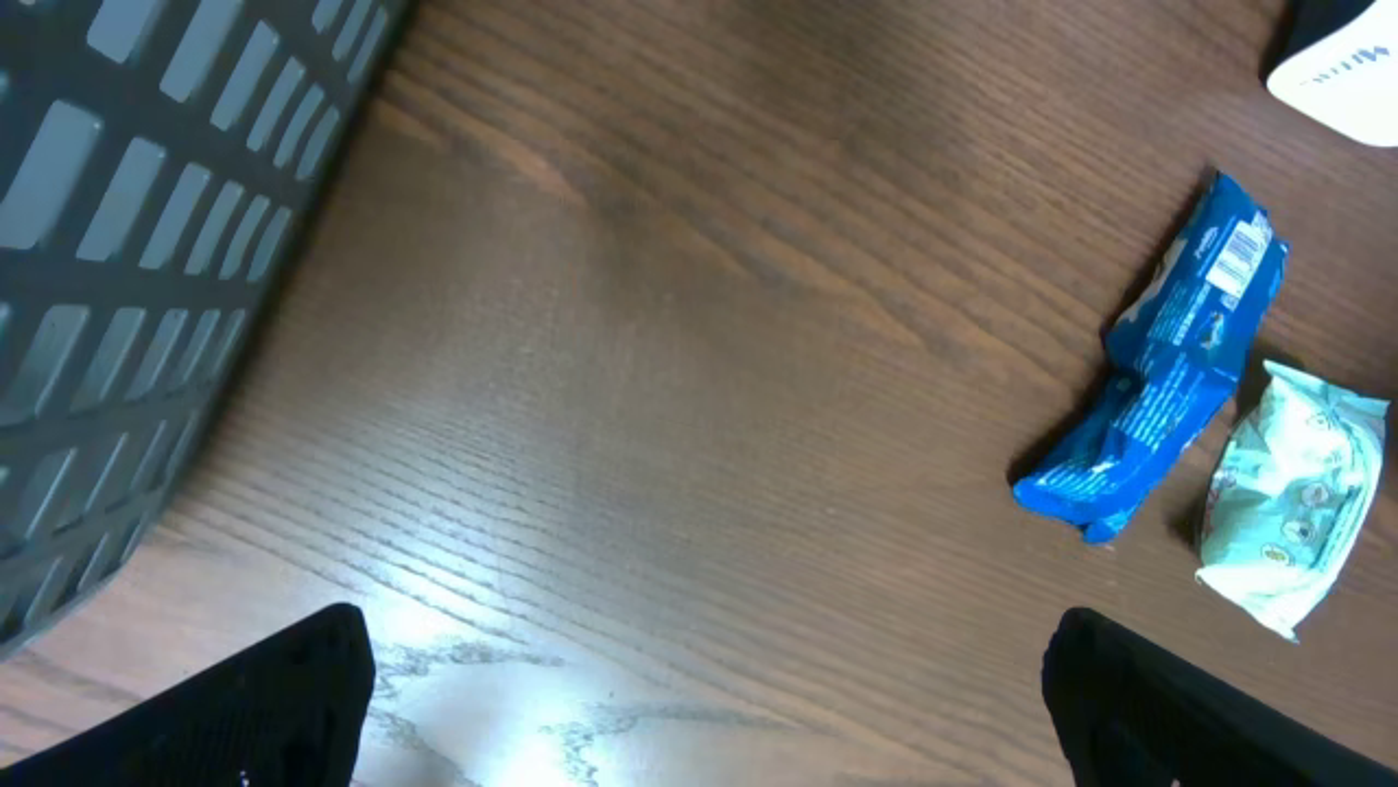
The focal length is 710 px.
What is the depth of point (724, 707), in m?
0.31
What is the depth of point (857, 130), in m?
0.31
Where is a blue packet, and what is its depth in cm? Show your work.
Pixel: (1182, 335)
Edges: (1062, 519), (1268, 221)
Size in pixels = √((1268 - 1062)² + (519 - 221)²) = 362 px
Real size ≈ 16.1 cm
Distance from the camera = focal length · real size / size in pixels = 710 · 16.1 / 362 = 31.6 cm
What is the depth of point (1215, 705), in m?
0.07
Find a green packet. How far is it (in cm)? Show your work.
Pixel: (1294, 484)
Edges: (1242, 607), (1336, 388)
Size in pixels = √((1336 - 1242)² + (607 - 388)²) = 238 px
Real size ≈ 11.2 cm
Distance from the camera = focal length · real size / size in pixels = 710 · 11.2 / 238 = 33.4 cm
